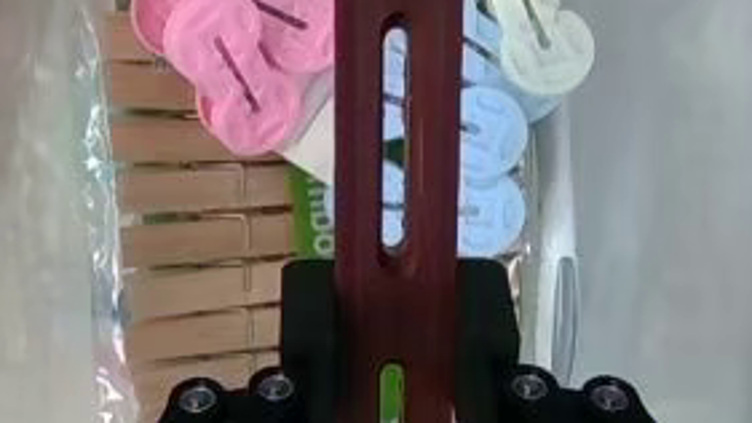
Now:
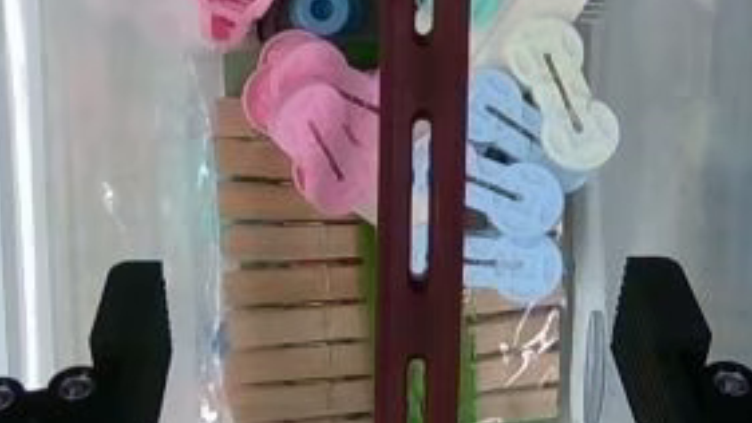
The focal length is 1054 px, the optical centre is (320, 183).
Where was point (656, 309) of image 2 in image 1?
on the gripper
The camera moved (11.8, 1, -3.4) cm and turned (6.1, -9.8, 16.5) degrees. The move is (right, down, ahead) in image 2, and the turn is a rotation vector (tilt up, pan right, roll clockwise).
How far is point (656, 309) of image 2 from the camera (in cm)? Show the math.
Same point in image 1: it moves with the camera, so can't triangulate
Depth ≈ 16.5 cm
